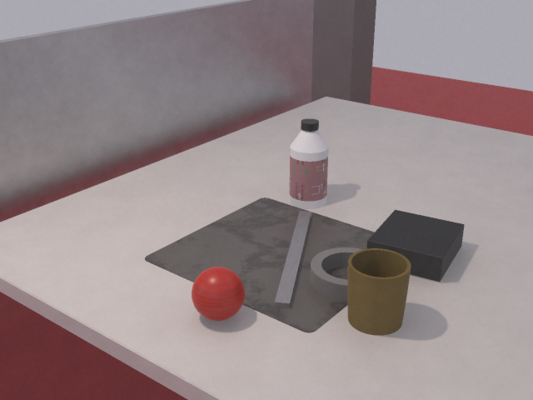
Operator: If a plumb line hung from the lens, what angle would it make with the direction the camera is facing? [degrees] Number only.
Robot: 66
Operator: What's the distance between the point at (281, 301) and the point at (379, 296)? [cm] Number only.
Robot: 14
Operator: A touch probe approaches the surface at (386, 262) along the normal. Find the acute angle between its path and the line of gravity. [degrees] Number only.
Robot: 88
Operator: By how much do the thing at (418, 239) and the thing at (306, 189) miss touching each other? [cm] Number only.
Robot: 14
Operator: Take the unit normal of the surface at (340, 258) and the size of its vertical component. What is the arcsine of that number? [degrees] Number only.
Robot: 0
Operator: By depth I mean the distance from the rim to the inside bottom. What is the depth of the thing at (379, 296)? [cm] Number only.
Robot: 8
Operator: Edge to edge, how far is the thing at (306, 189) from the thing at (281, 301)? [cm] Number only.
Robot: 3
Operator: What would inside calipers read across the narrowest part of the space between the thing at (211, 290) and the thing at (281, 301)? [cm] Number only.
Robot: 4
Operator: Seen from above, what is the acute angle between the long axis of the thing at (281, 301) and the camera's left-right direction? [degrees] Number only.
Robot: 81
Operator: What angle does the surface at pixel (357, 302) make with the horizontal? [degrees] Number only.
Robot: 87
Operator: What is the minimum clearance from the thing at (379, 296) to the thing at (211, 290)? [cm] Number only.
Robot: 13
